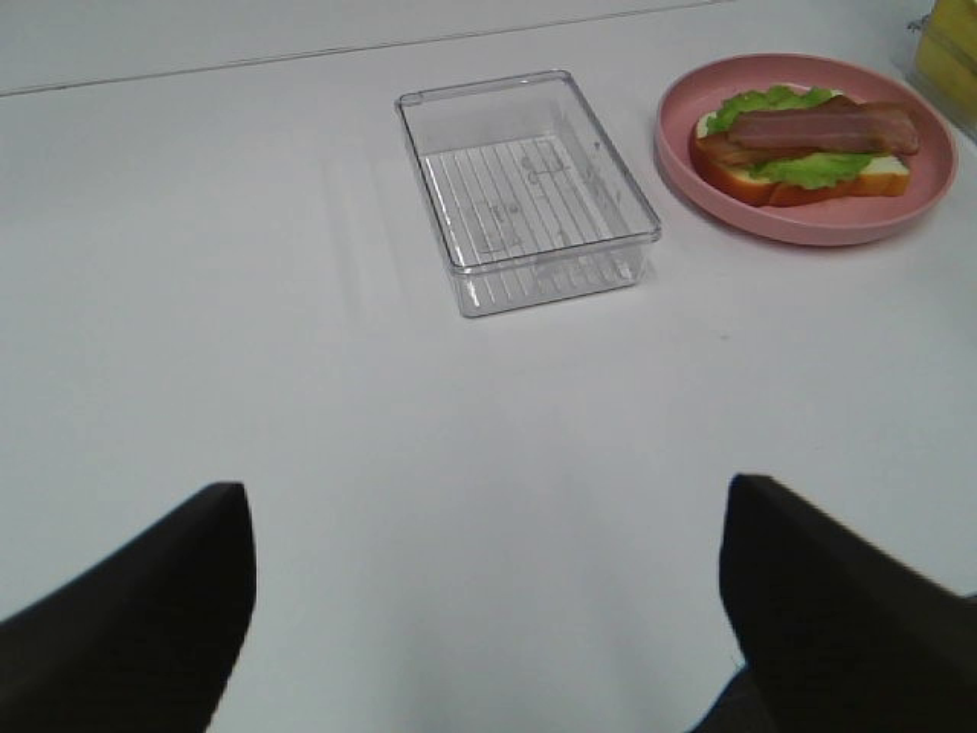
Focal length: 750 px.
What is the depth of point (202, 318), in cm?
47.5
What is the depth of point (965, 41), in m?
0.58
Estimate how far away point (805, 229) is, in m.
0.49
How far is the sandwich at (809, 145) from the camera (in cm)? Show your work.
Physical size ≈ 15.9 cm
Endpoints: (690, 145), (918, 145)
Size in the image = 918 - 690 = 228 px
Depth = focal length * physical size / size in the image = 750 * 15.9 / 228 = 52.3 cm
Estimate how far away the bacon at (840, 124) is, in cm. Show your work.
Physical size ≈ 13.0 cm
Endpoints: (733, 123), (913, 125)
Size in the image = sqrt((913 - 733)^2 + (125 - 123)^2) = 180 px
Depth = focal length * physical size / size in the image = 750 * 13.0 / 180 = 54.2 cm
